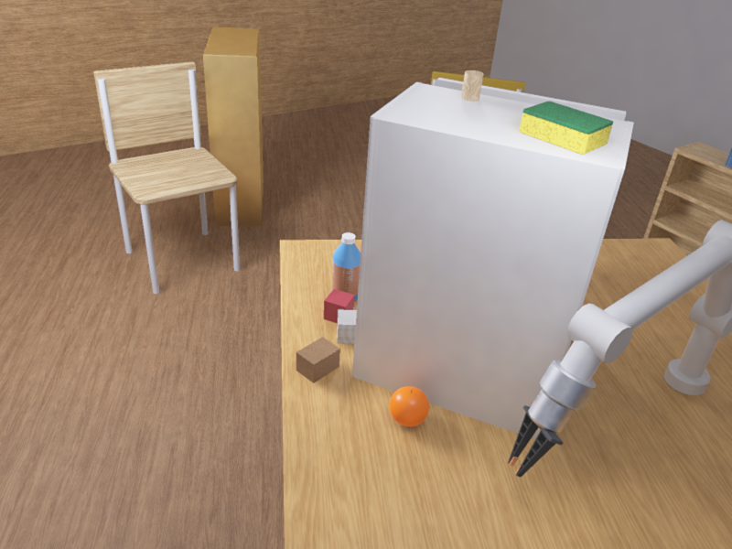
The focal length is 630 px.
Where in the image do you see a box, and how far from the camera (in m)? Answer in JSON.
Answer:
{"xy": [317, 360], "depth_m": 1.241}

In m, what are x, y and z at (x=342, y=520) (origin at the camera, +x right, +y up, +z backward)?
(-0.037, -0.388, -1.000)

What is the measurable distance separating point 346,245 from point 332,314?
0.517ft

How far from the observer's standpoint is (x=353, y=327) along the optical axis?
1341 millimetres

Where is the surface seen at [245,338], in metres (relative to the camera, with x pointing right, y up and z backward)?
(-0.482, -0.255, -2.541)

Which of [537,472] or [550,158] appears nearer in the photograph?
[550,158]

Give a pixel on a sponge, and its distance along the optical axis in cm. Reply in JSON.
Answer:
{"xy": [565, 127], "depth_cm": 91.4}

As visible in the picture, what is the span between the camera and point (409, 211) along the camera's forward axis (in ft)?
3.411

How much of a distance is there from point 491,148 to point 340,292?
0.602 metres

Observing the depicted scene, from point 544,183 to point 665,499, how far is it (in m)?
0.590

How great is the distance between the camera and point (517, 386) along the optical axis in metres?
1.127

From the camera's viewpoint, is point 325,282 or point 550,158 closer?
point 550,158

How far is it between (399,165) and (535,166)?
0.212m

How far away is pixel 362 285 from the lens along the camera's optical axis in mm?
1153

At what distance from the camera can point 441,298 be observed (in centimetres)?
109.9

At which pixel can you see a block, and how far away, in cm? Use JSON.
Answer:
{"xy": [346, 327], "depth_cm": 134.0}

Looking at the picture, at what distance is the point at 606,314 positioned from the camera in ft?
3.044

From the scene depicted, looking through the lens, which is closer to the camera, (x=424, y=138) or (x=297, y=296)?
(x=424, y=138)

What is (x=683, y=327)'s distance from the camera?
1498 millimetres

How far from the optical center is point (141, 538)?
5.835ft
